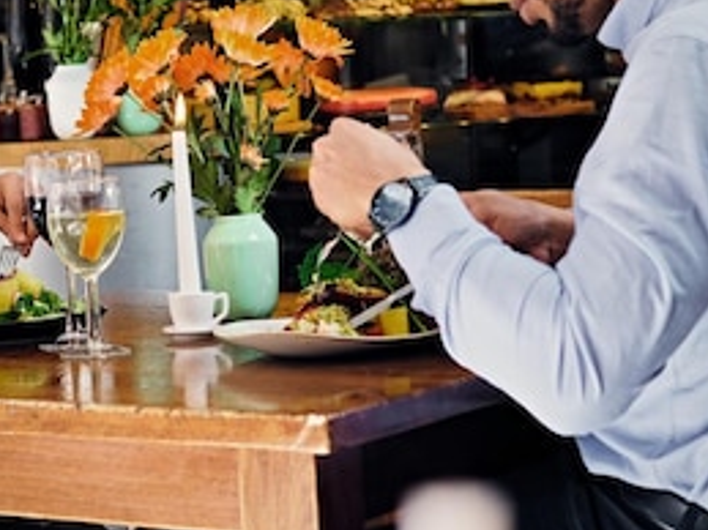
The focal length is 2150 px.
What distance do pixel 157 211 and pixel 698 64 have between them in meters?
2.83

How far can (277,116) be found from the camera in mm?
2577

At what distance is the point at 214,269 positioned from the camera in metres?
2.56

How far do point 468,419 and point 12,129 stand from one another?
2786 millimetres

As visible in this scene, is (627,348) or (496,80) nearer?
(627,348)

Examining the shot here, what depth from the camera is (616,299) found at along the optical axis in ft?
6.19

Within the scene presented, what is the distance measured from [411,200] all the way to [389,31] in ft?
14.1

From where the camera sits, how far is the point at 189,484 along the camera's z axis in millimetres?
1975

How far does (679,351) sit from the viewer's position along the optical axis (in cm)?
202

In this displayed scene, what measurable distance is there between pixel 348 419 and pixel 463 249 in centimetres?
20

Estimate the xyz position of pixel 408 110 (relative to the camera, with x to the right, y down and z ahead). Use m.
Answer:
(0.06, -0.17, 2.44)

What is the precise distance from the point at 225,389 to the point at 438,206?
26 centimetres

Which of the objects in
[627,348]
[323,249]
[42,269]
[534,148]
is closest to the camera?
[627,348]

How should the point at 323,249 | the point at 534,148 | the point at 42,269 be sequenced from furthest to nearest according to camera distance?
the point at 534,148, the point at 42,269, the point at 323,249

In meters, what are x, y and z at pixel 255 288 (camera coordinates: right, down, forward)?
(-0.12, 0.03, 2.55)

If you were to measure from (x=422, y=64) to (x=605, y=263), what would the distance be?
447 centimetres

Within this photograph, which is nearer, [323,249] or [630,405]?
[630,405]

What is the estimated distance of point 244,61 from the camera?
242cm

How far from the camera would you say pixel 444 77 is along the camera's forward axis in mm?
6336

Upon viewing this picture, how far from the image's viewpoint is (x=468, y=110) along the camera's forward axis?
6098 mm

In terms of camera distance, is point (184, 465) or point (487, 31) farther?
point (487, 31)

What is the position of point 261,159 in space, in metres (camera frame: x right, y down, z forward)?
(-0.11, -0.12, 2.53)

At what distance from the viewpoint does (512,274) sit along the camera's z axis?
193cm
